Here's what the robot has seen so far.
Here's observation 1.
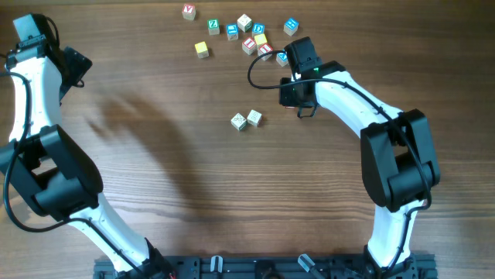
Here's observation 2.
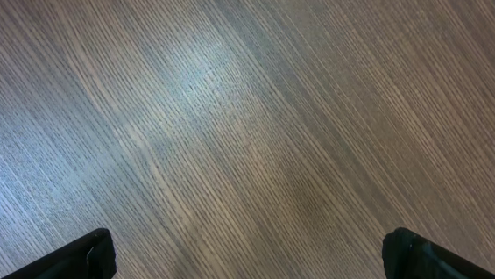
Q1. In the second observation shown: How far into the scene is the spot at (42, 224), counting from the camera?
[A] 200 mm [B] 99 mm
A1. A

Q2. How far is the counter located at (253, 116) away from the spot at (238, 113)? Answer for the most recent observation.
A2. 11 mm

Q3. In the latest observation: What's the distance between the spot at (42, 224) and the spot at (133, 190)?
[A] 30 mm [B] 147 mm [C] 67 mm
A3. C

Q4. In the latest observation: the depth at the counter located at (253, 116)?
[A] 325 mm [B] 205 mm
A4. B

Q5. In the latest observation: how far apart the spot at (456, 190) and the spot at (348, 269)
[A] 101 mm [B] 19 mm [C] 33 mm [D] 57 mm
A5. A

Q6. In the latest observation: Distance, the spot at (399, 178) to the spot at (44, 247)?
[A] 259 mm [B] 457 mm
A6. A

